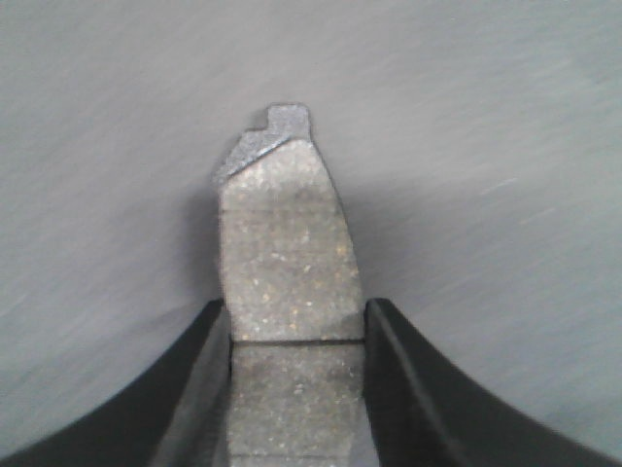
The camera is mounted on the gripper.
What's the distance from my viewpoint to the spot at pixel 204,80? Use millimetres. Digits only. 124
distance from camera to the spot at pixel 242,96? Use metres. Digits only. 0.126
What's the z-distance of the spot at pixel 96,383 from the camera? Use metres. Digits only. 0.132
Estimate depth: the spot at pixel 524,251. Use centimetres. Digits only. 14.7
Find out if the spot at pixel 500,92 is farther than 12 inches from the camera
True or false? false
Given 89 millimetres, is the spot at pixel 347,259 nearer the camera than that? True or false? false
